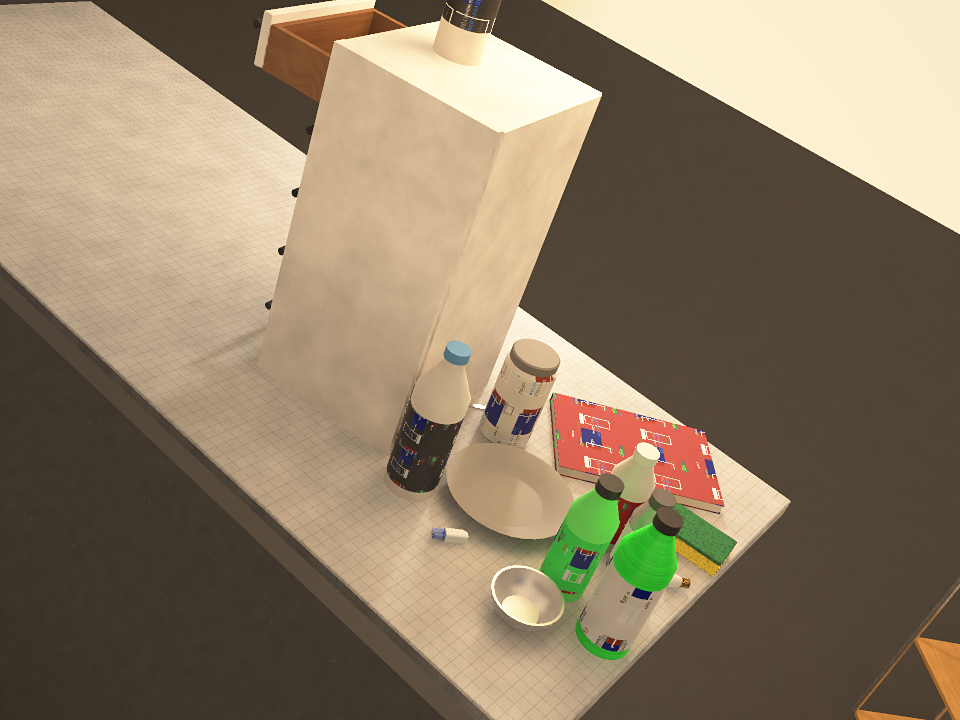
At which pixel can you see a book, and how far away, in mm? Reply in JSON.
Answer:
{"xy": [615, 439], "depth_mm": 1506}

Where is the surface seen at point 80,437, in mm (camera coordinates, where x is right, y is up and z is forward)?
(-398, -77, 1057)

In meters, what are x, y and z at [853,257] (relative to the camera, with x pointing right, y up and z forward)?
(1.622, 0.445, 4.608)

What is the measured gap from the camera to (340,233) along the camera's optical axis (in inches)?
49.47

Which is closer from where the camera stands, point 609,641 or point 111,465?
point 111,465

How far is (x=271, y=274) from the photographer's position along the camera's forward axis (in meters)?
1.601

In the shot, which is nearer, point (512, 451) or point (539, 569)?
point (539, 569)

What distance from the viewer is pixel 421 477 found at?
1276 millimetres

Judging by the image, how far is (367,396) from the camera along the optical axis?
1.330 metres

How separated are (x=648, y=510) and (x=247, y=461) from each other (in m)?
0.479

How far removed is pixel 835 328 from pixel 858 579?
55.48 inches

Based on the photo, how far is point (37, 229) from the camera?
1.509m

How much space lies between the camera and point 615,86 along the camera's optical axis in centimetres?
547.7

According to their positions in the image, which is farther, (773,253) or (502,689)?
(773,253)

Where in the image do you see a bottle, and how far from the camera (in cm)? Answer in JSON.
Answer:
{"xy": [430, 426], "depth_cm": 123.1}

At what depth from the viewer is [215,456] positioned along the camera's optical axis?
4.120 feet

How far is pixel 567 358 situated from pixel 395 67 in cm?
64.4

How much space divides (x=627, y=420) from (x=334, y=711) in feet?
2.455

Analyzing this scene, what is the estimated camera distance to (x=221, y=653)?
101.2 cm
